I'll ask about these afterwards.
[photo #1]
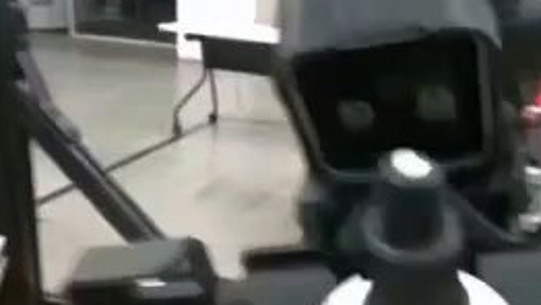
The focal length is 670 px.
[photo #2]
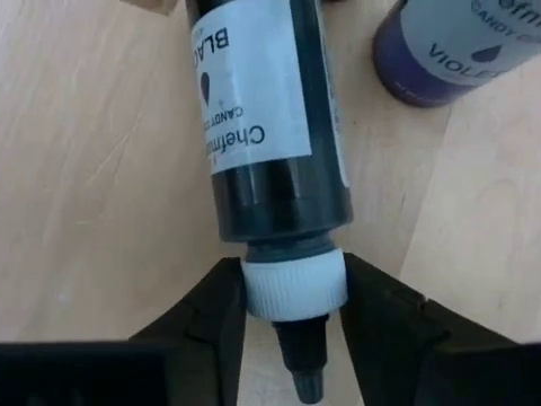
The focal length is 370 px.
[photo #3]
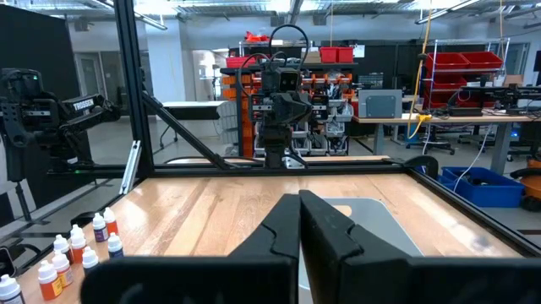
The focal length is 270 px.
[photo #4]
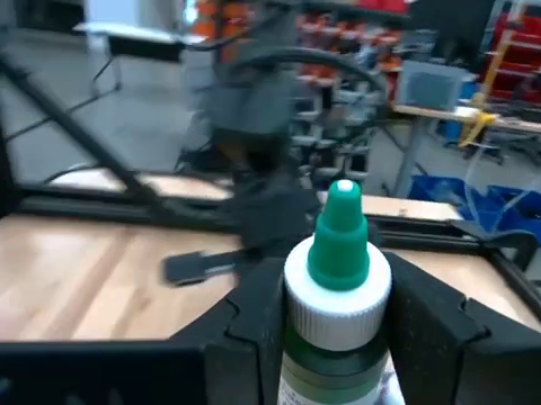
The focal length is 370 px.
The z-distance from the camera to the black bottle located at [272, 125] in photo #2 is 8.4 cm.
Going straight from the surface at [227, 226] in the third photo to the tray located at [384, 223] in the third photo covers 27.1 cm.
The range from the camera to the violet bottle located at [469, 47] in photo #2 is 8.2 cm.
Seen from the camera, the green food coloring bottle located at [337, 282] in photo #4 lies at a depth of 8.3 cm.
